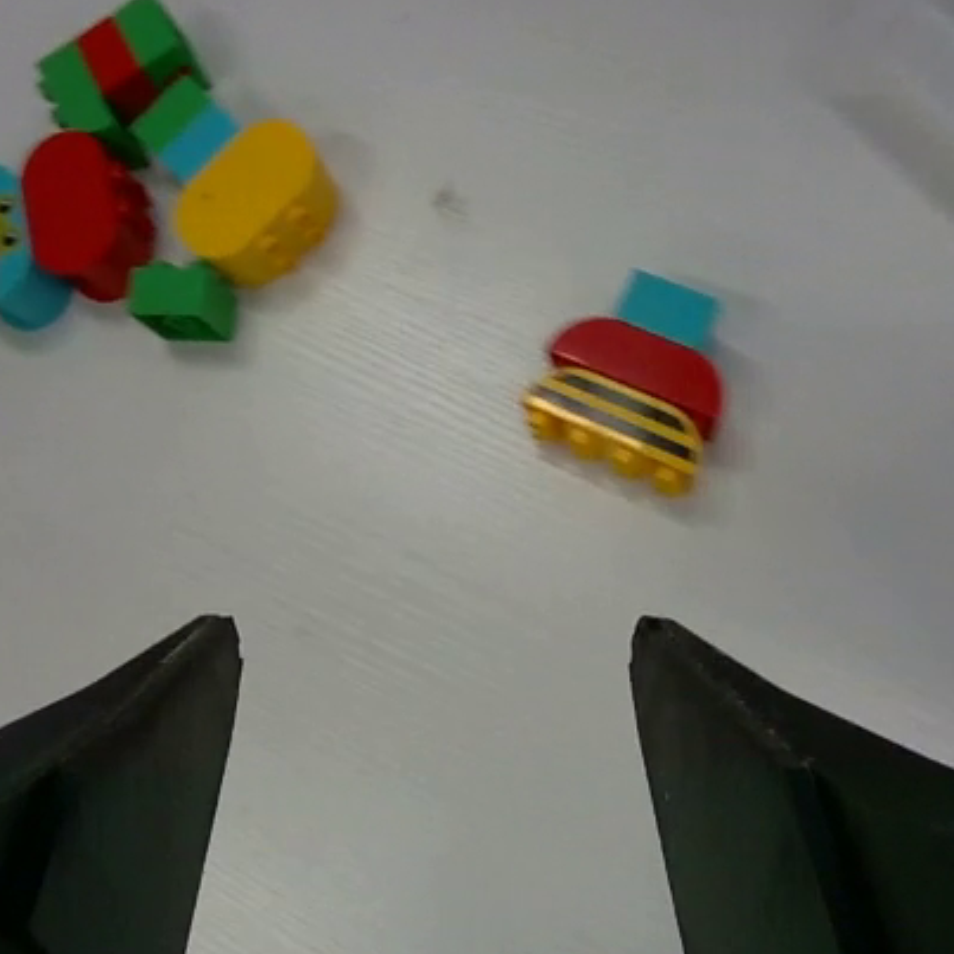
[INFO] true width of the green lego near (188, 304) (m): 0.041
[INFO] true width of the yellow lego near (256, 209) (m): 0.057
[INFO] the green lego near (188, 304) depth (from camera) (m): 0.353
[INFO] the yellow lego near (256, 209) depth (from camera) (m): 0.352
